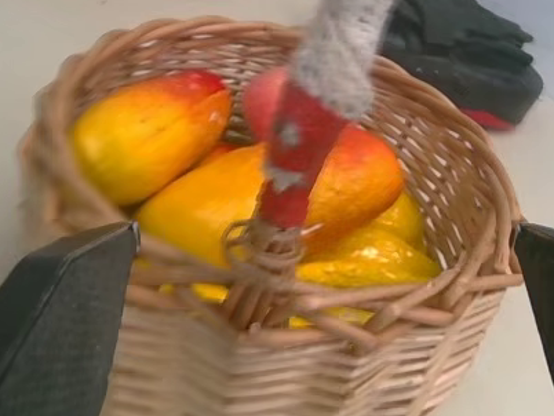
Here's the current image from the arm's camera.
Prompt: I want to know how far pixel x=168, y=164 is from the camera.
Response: 22.0 centimeters

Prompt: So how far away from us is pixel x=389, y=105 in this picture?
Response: 28.0 centimeters

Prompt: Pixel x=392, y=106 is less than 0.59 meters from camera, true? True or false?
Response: true

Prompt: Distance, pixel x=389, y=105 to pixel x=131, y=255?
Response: 20.9 centimeters

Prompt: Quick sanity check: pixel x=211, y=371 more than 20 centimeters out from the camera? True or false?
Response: false

